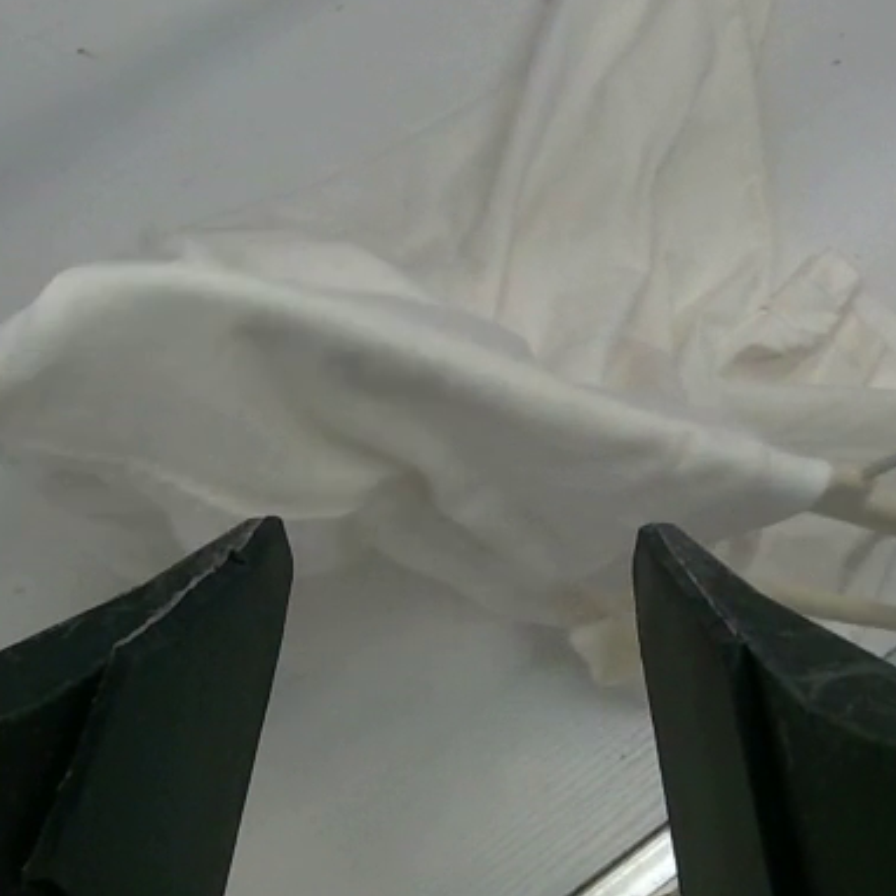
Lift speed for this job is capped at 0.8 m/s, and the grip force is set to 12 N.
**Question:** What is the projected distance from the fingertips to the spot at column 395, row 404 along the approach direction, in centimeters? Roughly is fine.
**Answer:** 4

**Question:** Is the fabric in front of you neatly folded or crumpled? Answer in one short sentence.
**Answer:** The fabric is crumpled and bunched up.

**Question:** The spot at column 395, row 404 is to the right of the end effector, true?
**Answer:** No.

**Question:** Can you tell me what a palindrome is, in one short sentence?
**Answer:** A palindrome is a word or phrase that reads the same forwards and backwards.

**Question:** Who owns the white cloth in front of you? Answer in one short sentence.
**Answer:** I can't tell who owns it from the photo.

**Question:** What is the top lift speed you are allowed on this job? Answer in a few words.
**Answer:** 0.8 m/s

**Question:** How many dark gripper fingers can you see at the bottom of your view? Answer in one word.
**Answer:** Two

